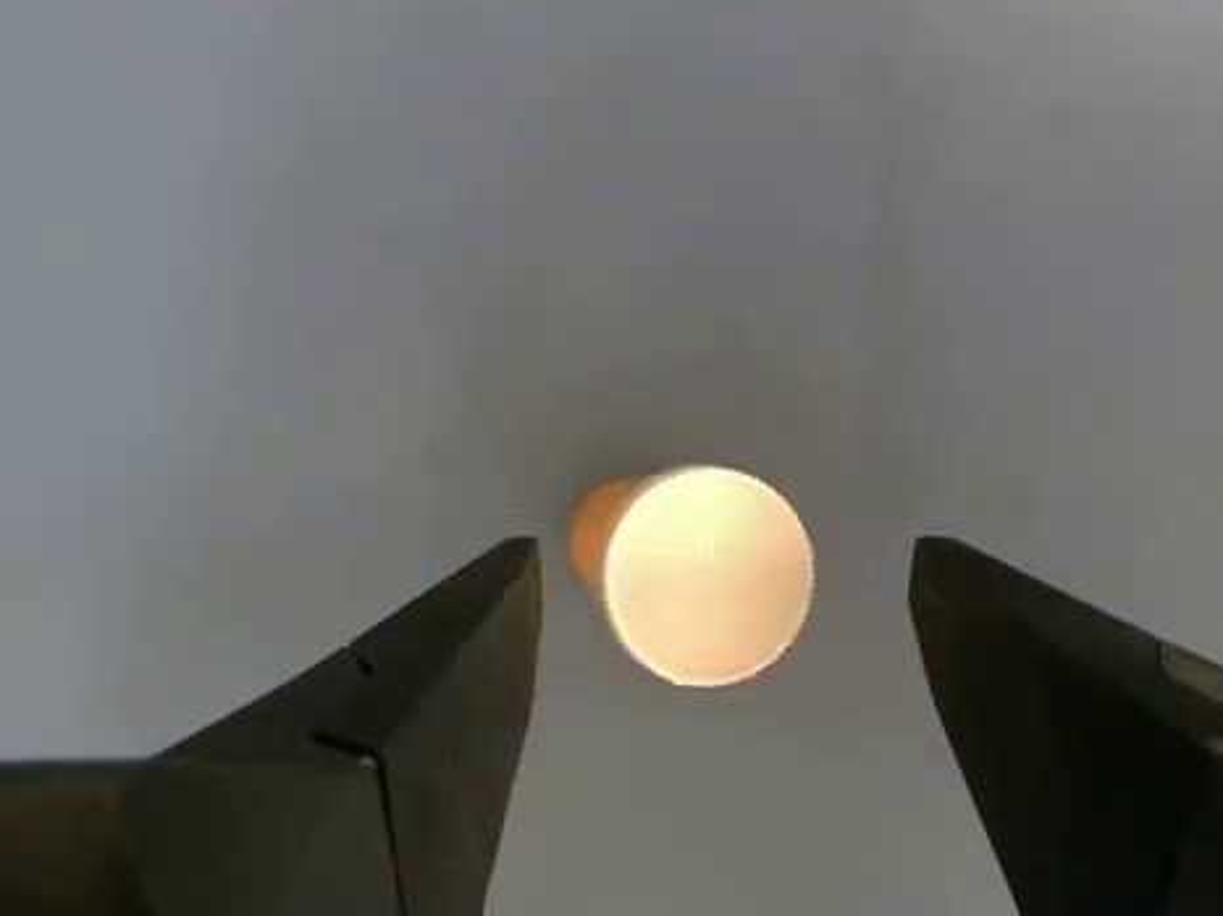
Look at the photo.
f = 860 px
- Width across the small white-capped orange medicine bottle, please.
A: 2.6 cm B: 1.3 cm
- A: 2.6 cm
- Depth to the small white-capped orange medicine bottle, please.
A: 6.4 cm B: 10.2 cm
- B: 10.2 cm
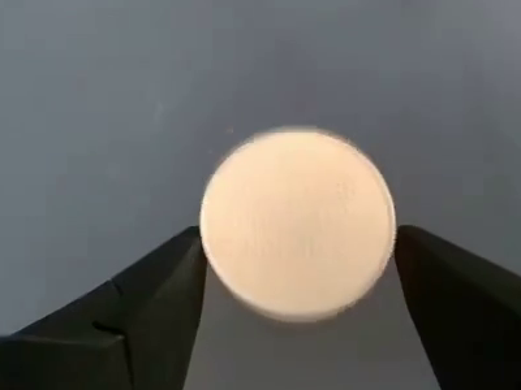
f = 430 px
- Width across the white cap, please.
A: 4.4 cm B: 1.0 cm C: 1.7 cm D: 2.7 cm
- A: 4.4 cm
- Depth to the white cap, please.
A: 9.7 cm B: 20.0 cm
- A: 9.7 cm
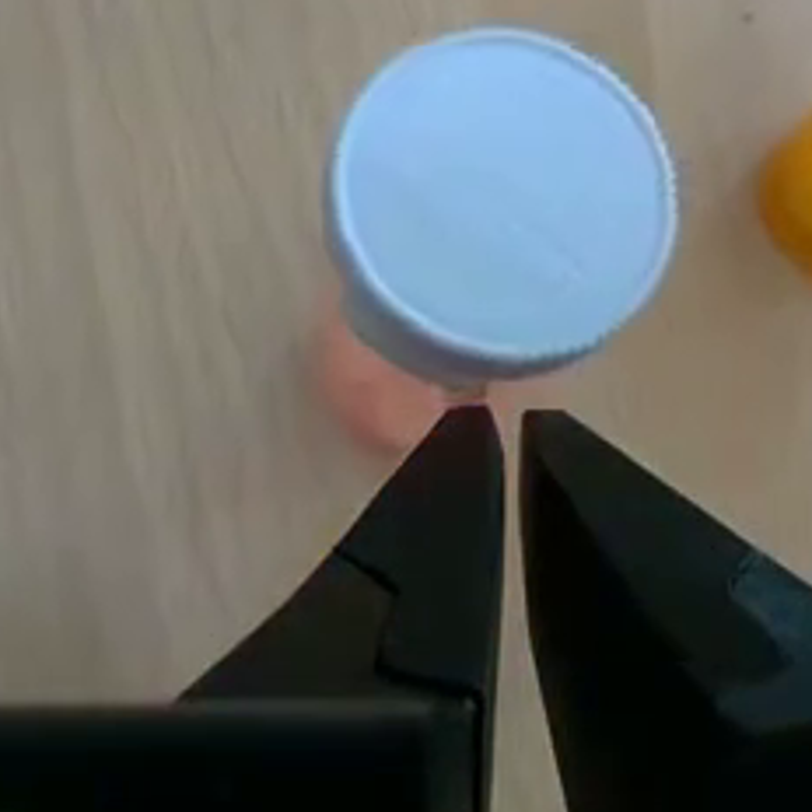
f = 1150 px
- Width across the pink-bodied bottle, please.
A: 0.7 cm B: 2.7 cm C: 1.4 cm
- B: 2.7 cm
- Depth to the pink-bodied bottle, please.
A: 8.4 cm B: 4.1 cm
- A: 8.4 cm
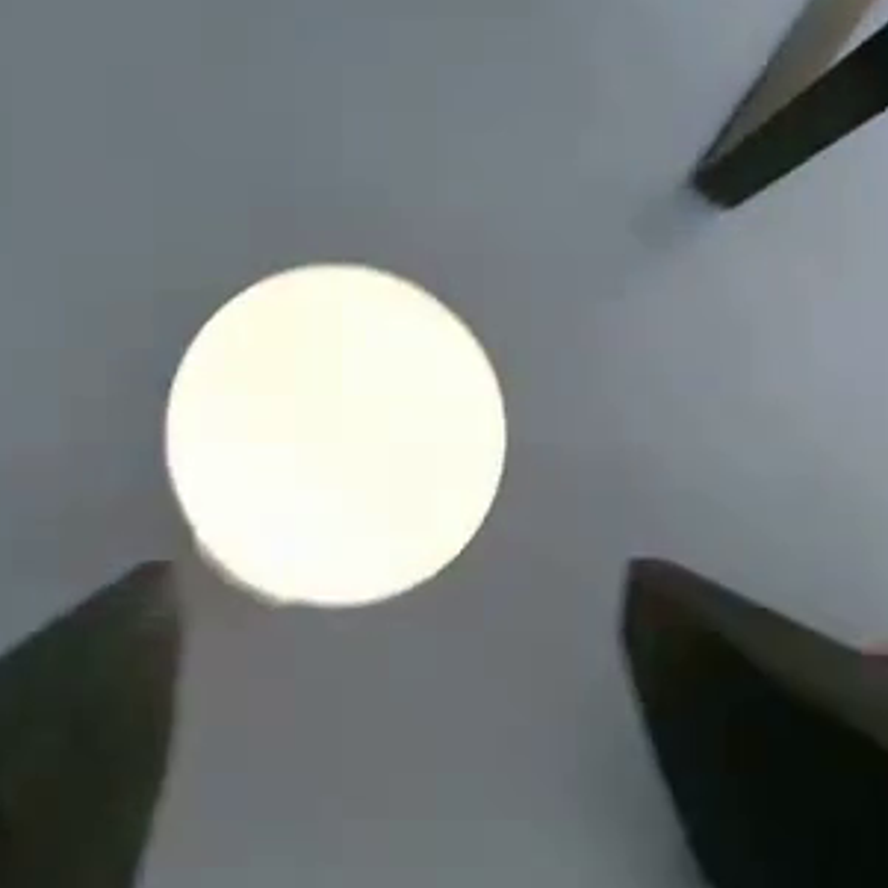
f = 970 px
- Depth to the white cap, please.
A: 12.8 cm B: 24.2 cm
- A: 12.8 cm
